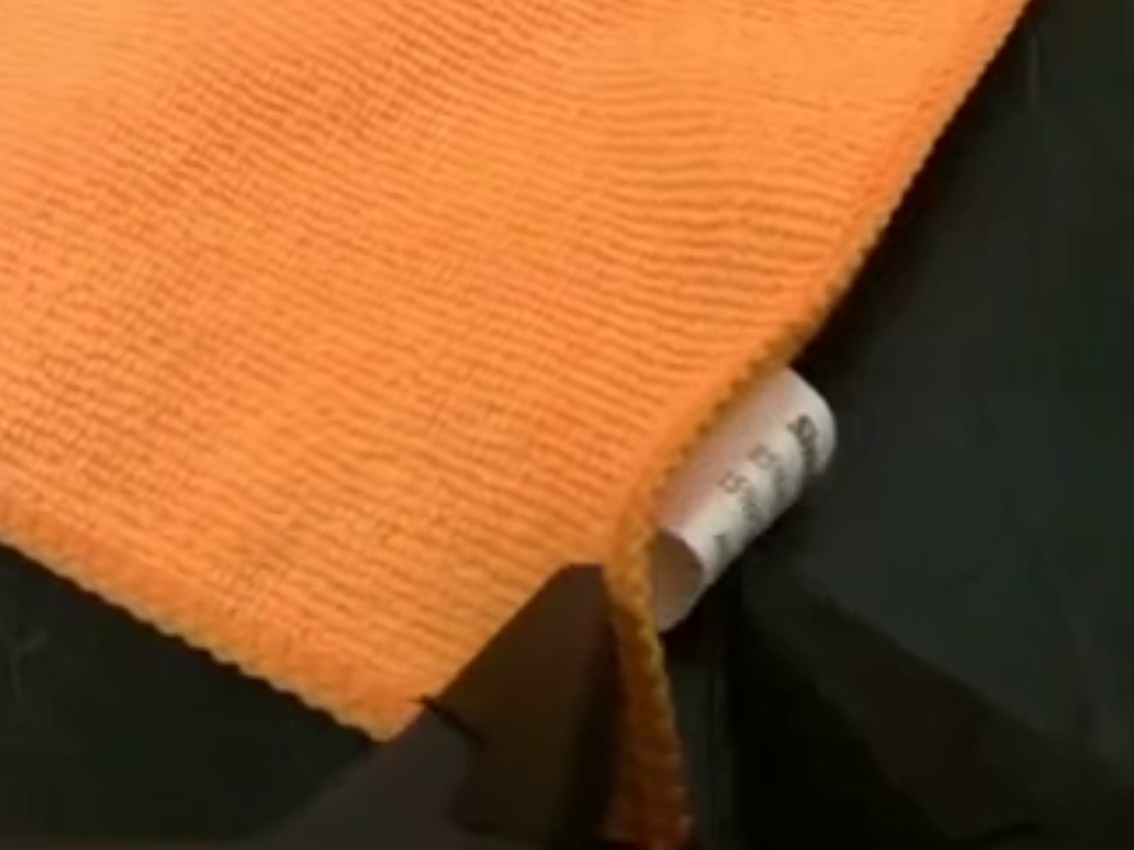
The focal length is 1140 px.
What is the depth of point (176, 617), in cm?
11.4
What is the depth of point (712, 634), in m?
0.108
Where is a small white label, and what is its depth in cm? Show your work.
Pixel: (750, 480)
Opposite edges: (658, 564), (821, 396)
Size in pixels = √((821 - 658)² + (564 - 396)²) = 234 px
True size ≈ 2.3 cm
Distance = focal length × true size / size in pixels = 1140 × 2.3 / 234 = 11.2 cm
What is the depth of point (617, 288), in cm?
11.8
